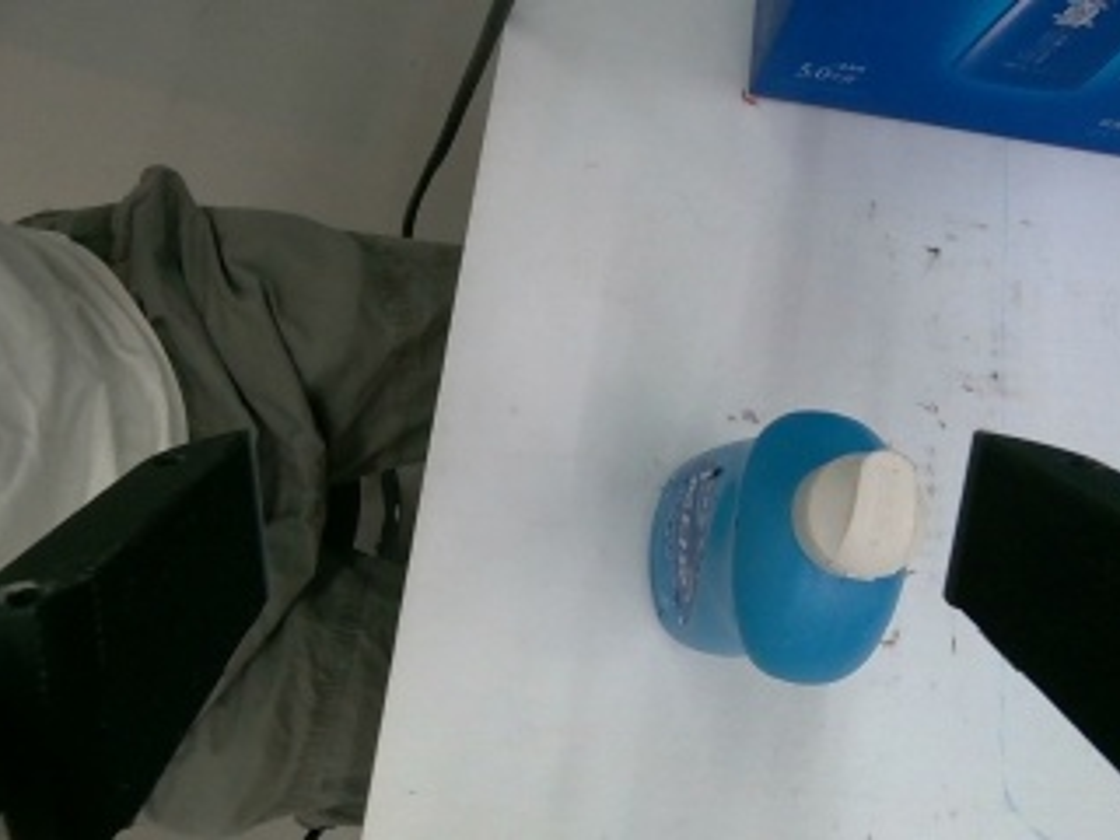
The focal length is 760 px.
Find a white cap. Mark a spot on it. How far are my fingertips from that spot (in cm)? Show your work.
Where the fingertips would meet: at (594, 463), depth: about 11.2 cm
White cap: at (859, 495), depth: about 19.4 cm
Ahead = object depth - fingertip depth = 19.4 - 11.2 = 8.2 cm
Right of the fingertips: about 7.4 cm
Down from the fingertips: about 1.3 cm
Straight-line distance = sqrt(ahead^2 + right^2 + down^2) = sqrt(8.2^2 + 7.4^2 + 1.3^2) = 11.1 cm
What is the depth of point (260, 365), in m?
0.485
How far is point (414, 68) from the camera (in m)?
1.179
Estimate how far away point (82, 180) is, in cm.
113.2
